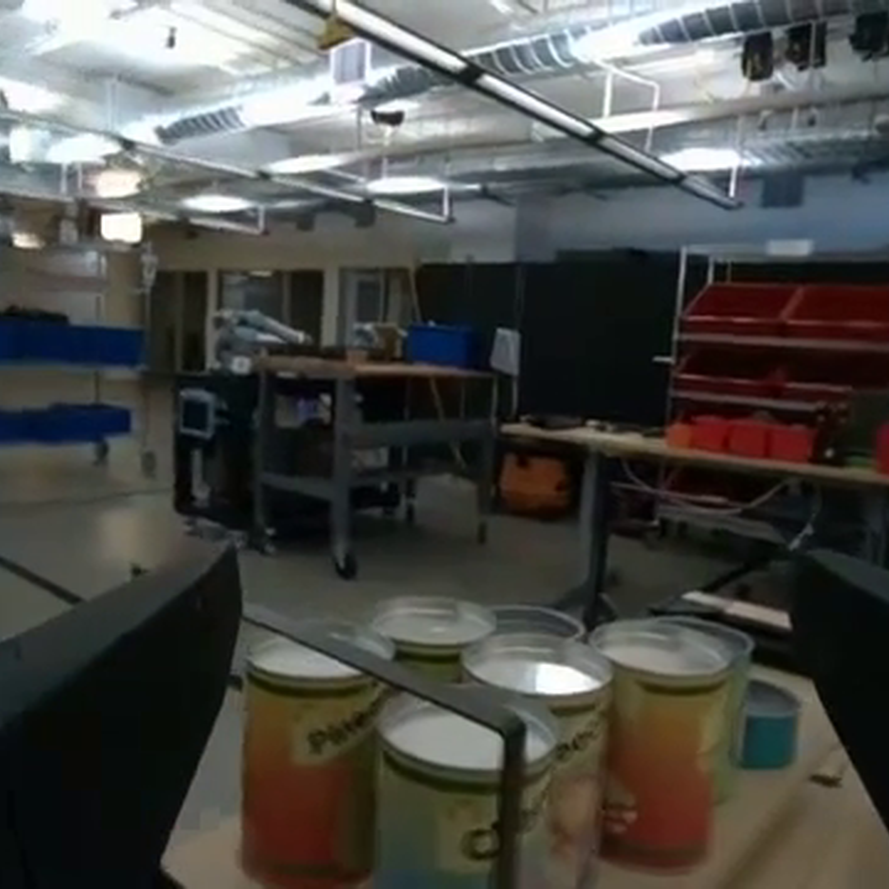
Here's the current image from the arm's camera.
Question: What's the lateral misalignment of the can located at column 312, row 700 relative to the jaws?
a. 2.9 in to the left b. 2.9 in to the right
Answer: a.

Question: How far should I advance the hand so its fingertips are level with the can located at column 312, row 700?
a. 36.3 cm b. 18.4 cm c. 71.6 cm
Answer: b.

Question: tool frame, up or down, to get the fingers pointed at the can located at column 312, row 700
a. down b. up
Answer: a.

